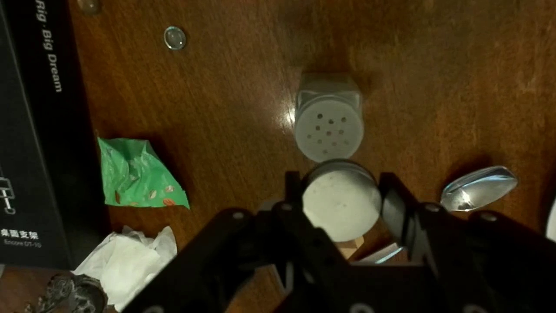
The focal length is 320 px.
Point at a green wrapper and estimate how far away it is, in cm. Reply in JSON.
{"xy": [139, 176], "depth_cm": 29.7}
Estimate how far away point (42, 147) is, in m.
0.257
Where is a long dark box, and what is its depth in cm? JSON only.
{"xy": [47, 139], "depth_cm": 26.2}
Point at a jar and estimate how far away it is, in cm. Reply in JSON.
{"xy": [329, 123], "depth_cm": 18.3}
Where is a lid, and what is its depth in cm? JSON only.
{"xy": [342, 204], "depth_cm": 16.3}
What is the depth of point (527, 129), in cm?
27.4
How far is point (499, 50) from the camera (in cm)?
25.2
